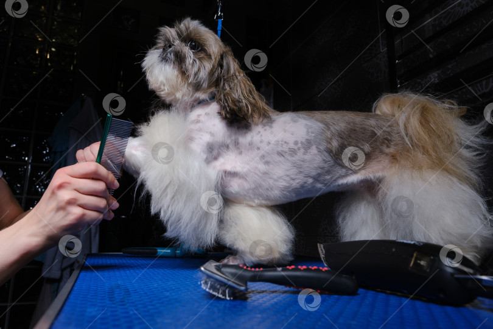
### How much distance separates the camera from the metal grooming comb?
It's 577 mm away.

### Estimate the distance from the camera to the brush handle near (294, 277).
Roughly 478 mm.

### Looking at this photo, what's the depth of pixel (420, 194)?
Somewhere near 624 mm.

### For this image, determine the depth of pixel (436, 12).
Maybe 843 mm.

### Tell me the distance between the camera and pixel (443, 168).
It's about 645 mm away.

### What's the camera's distance to pixel (471, 116)?
It's 745 mm away.

### What is the distance between the metal grooming comb near (114, 145) and the brush handle near (294, 277), measured point to point?
I'd say 325 mm.

